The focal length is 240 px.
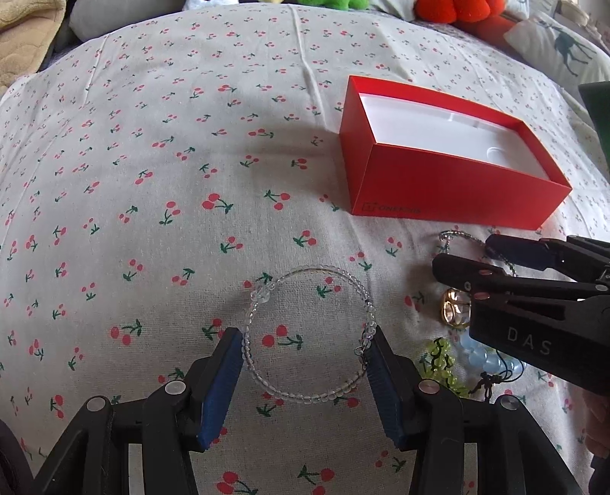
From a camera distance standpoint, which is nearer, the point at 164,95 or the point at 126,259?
the point at 126,259

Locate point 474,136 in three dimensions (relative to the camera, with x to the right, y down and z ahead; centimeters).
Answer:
(14.2, -10.1, 19.0)

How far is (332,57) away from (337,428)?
0.381m

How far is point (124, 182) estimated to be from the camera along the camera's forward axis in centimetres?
16.7

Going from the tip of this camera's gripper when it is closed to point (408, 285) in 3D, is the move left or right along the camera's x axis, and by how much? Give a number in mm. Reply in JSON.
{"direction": "right", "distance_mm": 60}

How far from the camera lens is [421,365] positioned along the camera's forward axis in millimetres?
128

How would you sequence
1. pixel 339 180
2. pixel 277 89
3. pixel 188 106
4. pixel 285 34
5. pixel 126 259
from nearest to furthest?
pixel 126 259 → pixel 339 180 → pixel 188 106 → pixel 277 89 → pixel 285 34

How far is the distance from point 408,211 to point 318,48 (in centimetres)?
27.8

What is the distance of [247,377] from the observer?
12.1cm

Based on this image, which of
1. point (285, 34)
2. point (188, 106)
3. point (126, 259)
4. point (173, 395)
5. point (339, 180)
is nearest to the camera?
point (173, 395)

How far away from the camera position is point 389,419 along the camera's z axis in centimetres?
7.4

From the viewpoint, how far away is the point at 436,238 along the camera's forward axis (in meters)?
0.176

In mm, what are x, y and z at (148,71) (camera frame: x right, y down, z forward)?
(-196, -231, 254)

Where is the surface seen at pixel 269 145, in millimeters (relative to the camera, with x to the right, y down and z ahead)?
(-27, -82, 195)

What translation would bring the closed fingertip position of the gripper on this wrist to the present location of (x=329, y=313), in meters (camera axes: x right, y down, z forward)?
(0.013, -0.006, 0.009)

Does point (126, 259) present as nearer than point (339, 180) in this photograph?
Yes

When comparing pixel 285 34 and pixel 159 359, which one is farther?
pixel 285 34

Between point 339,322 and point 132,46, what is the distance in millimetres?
448

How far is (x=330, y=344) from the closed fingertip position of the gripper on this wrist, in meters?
0.015

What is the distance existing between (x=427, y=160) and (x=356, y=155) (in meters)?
0.047

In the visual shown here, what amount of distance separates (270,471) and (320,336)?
0.071m

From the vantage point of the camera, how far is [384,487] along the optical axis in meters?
0.093

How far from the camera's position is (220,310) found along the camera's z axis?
0.133 metres

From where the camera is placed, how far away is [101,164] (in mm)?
178

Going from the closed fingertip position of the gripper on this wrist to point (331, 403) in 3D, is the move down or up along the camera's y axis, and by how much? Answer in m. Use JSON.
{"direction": "down", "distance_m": 0.033}

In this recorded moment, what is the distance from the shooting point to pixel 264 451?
0.103m

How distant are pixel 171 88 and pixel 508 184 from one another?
0.315 m
